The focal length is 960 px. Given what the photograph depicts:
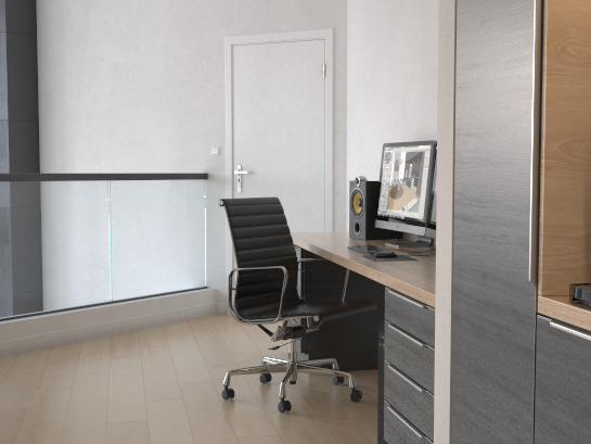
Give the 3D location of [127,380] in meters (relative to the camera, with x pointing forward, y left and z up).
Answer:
(5.27, 0.90, -0.85)

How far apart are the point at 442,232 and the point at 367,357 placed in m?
2.63

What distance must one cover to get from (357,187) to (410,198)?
61 cm

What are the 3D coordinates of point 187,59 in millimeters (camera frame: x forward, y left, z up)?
(7652, 836, 1266)

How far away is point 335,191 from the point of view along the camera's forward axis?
692 centimetres

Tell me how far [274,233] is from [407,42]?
1.33 metres

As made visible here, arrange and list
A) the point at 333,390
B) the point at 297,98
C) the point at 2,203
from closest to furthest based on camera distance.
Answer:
1. the point at 333,390
2. the point at 2,203
3. the point at 297,98

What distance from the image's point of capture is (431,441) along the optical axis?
121 inches

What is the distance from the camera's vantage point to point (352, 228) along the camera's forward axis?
214 inches

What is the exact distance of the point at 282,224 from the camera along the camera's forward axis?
16.7 ft

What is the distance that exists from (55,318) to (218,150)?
192cm

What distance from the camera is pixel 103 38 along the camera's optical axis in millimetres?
8153

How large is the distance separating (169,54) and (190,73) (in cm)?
26

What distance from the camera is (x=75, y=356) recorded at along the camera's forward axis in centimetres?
595

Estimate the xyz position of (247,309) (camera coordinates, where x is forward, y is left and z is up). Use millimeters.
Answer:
(4756, 231, -432)

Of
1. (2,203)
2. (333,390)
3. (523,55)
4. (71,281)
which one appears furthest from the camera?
(71,281)

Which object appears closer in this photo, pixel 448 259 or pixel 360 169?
pixel 448 259

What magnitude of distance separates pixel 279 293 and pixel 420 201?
2.95ft

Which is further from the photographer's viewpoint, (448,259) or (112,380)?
(112,380)

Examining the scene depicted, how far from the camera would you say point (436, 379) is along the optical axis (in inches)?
118

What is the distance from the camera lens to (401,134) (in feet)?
18.0

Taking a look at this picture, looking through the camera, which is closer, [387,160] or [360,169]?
[387,160]

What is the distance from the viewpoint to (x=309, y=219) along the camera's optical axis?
7.06 m
